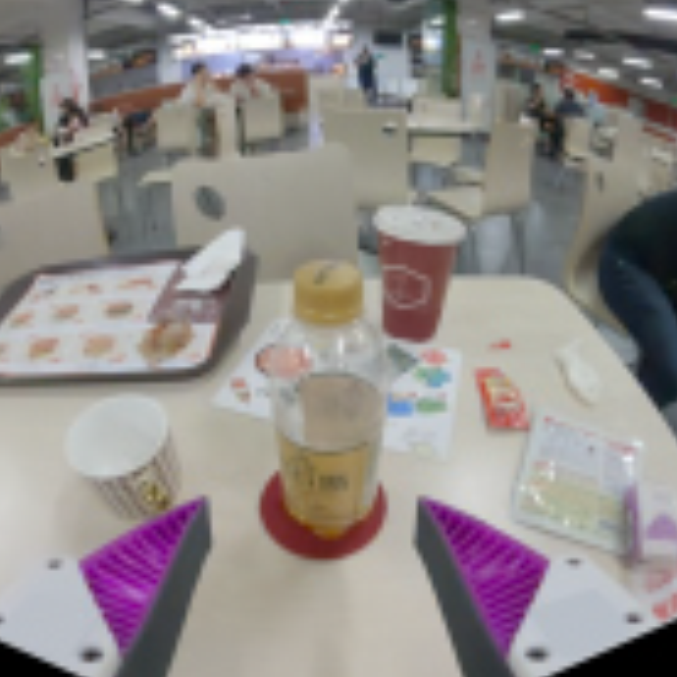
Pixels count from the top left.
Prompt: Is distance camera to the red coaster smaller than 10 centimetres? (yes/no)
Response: no

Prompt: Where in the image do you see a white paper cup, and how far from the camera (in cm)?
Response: x=120, y=453, 29.2 centimetres

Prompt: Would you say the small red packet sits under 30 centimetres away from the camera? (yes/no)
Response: no

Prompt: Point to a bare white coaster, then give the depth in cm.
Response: not in this picture

